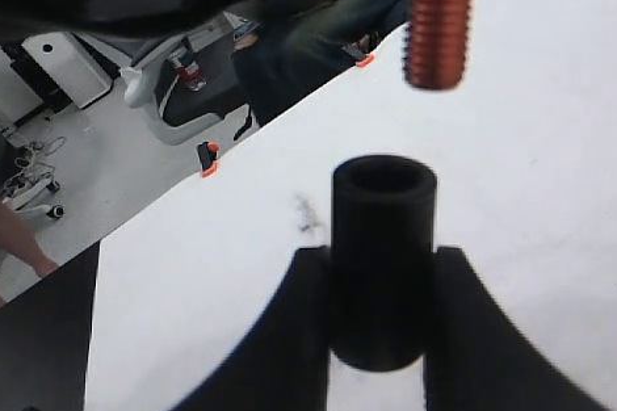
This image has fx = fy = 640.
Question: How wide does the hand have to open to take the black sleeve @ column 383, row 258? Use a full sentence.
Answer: The real-world width of the black sleeve @ column 383, row 258 is close to 0.7 inches.

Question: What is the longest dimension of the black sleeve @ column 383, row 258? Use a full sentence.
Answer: A ruler laid along the black sleeve @ column 383, row 258 would read about 1.4 inches.

